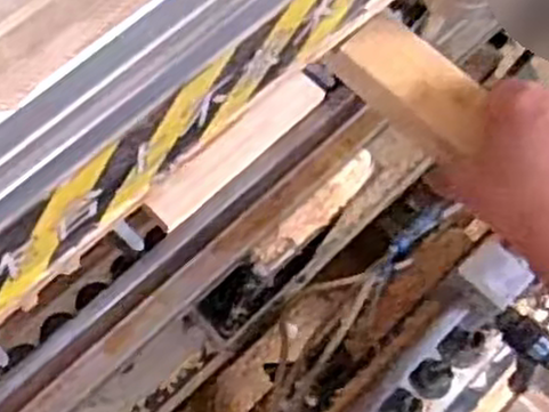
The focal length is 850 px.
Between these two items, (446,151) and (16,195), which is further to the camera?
(446,151)

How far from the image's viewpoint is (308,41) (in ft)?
1.38

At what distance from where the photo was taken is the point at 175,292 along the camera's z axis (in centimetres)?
62.1

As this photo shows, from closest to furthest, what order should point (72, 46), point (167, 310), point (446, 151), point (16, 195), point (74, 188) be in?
1. point (72, 46)
2. point (16, 195)
3. point (74, 188)
4. point (446, 151)
5. point (167, 310)

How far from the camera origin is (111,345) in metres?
0.60

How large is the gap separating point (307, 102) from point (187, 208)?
0.330ft

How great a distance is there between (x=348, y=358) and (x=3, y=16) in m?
0.47

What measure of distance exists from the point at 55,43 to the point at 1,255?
110 mm

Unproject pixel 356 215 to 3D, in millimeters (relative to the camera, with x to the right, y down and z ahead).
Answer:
(92, 10, 1015)

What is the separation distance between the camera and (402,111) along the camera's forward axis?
506 millimetres

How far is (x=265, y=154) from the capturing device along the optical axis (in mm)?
511

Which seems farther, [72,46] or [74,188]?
[74,188]

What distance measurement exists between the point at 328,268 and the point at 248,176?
21.27 inches

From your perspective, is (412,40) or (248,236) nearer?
(412,40)

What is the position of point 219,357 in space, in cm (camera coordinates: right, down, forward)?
(-6.1, 16.4, 93.6)

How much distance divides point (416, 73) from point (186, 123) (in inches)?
7.43

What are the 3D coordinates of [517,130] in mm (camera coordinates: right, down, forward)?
(118, -38, 447)

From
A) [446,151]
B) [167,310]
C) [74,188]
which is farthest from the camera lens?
[167,310]

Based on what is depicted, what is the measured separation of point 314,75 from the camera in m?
0.52

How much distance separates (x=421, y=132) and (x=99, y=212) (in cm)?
22.0

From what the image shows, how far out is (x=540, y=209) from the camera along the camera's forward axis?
1.381 feet

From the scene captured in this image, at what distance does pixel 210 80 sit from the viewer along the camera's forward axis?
0.35 meters

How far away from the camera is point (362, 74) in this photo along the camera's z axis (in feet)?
1.66
